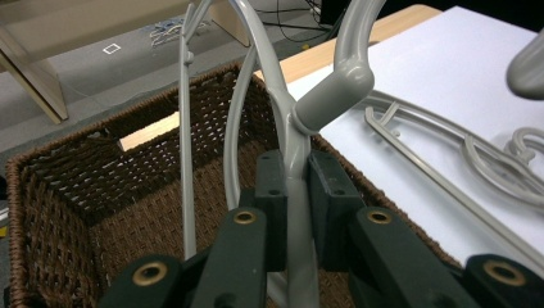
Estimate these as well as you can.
Prompt: Which object lies further away from the lens, the point at (127,93) or the basket at (66,193)? Use a full sentence.
Response: Ranking the point at (127,93) and the basket at (66,193) by depth, the farther comes out as the point at (127,93).

Prompt: Do you think the point at (25,145) or the point at (116,148) is closer to the camera? Use a full sentence.
Response: Of the point at (25,145) and the point at (116,148), the one in front from the camera's view is the point at (116,148).

Prompt: Who is nearer to the camera, the point at (485,19) or the point at (506,164)? Use a full sentence.
Response: Comparing how far the point at (485,19) and the point at (506,164) are from the camera, the nearer is the point at (506,164).

Prompt: Depth reading at the point at (235,28)? Use a full sentence.
Response: The point at (235,28) appears at a camera distance of 73.8 inches.

Prompt: How far back from the lens is the point at (271,198)? Tell me briefly.
Response: The point at (271,198) sits 3.0 inches from the camera.

